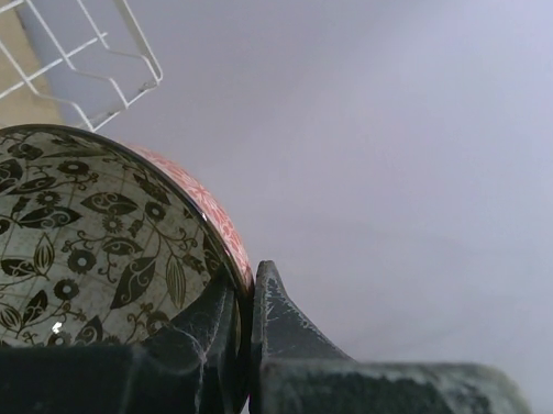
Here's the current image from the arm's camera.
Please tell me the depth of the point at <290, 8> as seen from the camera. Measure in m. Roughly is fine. approx. 0.58 m
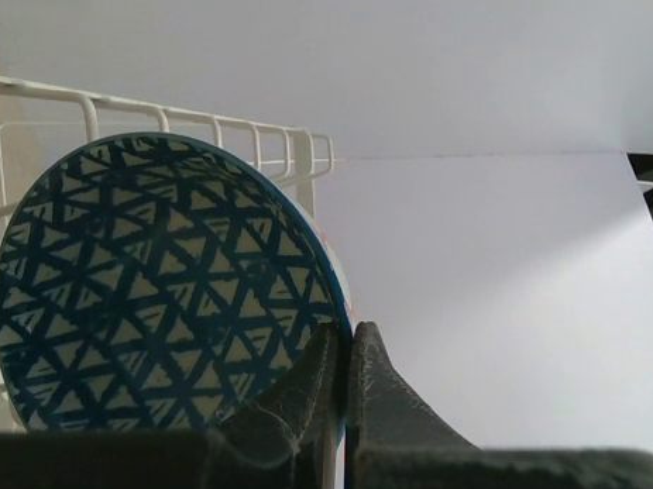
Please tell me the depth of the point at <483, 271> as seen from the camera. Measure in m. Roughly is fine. approx. 0.79 m
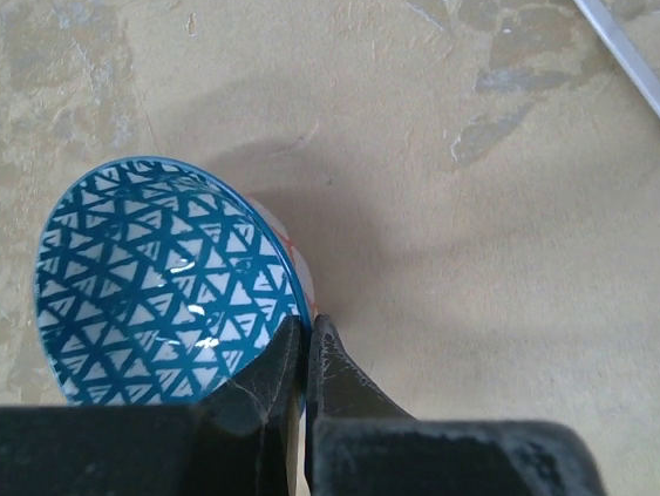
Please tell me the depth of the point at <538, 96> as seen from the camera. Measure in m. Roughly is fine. approx. 0.17 m
